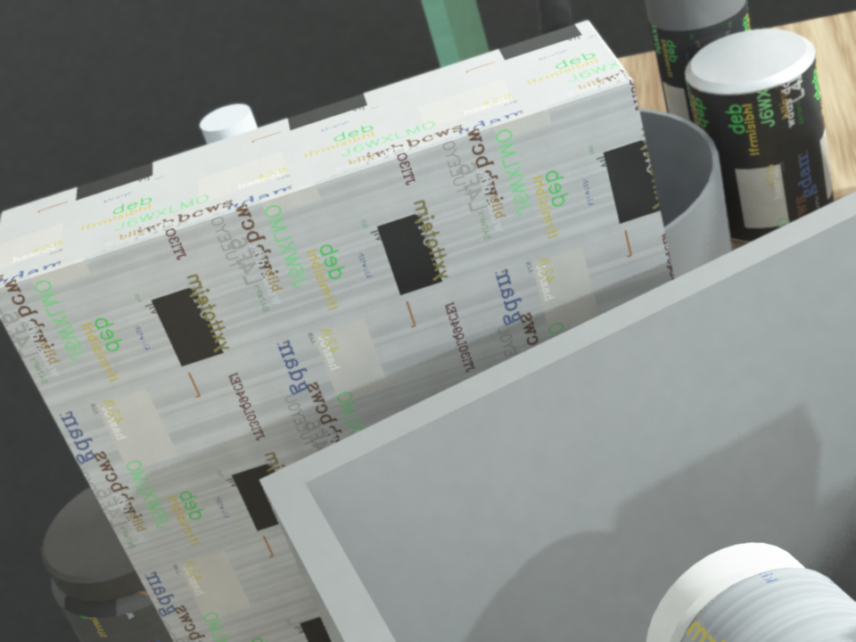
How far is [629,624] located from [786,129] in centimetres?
38.9

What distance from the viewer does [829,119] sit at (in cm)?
96.1

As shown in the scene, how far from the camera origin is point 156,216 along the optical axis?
1.538 ft

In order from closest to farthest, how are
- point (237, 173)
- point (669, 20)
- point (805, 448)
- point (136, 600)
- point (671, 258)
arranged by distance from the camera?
point (237, 173), point (805, 448), point (136, 600), point (671, 258), point (669, 20)

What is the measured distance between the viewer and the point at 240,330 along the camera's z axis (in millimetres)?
482

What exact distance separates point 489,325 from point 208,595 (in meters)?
0.153

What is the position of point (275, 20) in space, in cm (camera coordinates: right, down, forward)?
(-41.7, -82.5, 391.7)

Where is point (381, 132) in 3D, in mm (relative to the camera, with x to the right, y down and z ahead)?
(-16, -63, 474)

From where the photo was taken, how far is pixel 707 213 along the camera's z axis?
0.750 m

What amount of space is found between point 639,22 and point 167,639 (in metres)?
2.839

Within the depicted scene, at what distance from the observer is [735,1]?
860 mm

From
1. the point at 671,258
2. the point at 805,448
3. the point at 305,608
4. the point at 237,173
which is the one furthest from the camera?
the point at 671,258

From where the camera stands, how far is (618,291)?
0.499 m

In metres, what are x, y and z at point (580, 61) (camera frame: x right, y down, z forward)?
(0.051, -0.086, 0.477)

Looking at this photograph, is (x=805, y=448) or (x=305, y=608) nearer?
(x=805, y=448)

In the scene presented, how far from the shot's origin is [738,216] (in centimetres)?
85.3

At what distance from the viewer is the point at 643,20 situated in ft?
10.766

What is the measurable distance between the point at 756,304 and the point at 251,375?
17.2cm

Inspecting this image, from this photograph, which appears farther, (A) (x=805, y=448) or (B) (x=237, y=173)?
(A) (x=805, y=448)

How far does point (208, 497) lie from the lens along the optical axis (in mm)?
517

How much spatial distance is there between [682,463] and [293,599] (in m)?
0.161

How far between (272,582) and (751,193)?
424mm

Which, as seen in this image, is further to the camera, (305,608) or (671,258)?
(671,258)
